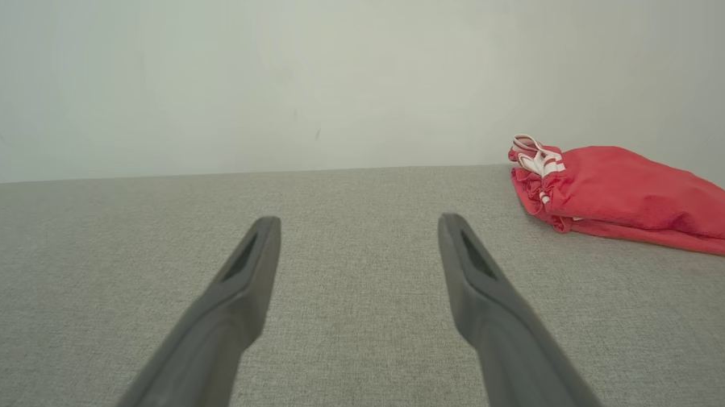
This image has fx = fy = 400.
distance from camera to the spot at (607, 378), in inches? 8.6in
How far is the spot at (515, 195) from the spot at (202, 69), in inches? 20.2in
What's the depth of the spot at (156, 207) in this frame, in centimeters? 43.2cm
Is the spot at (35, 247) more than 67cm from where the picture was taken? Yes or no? No
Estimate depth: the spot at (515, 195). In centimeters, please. 40.7cm
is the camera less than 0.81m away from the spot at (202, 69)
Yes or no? Yes
